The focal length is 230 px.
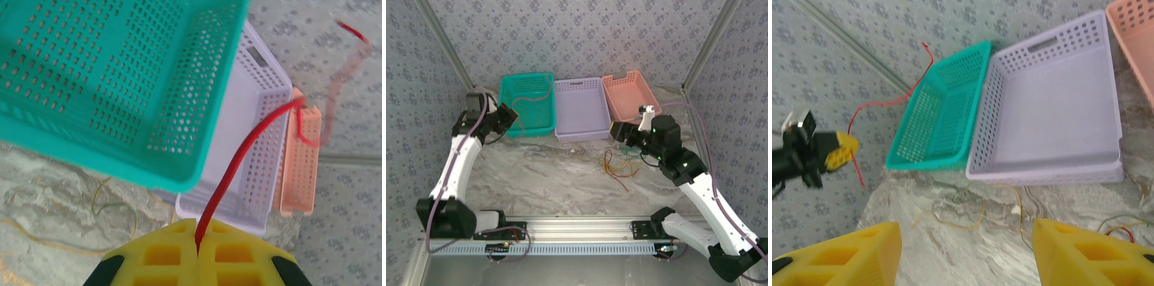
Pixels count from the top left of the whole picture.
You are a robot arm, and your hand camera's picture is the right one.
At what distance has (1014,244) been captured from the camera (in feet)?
1.325

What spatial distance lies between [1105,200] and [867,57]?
0.838 m

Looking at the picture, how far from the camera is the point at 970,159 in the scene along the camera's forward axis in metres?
0.451

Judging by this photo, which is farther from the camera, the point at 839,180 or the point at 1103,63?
the point at 839,180

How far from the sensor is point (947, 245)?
48.6 cm

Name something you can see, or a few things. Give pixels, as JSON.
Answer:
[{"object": "thin yellow cable", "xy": [950, 223]}]

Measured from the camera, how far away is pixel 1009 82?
2.016 ft

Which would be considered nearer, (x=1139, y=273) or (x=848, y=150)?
(x=1139, y=273)

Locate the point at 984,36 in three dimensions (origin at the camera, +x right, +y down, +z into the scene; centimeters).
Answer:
(5.8, -29.3, 63.7)

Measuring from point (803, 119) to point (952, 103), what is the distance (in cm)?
41.9

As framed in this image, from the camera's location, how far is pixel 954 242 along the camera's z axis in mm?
479

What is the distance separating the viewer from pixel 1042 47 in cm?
53.1

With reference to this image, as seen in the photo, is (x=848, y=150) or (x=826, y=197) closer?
(x=848, y=150)

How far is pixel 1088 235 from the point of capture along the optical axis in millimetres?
75

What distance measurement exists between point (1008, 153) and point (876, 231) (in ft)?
1.450

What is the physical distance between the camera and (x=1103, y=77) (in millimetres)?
454

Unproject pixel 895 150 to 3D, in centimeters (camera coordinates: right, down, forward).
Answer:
(-17.9, 1.9, 61.0)

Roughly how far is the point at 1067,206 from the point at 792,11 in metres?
0.886
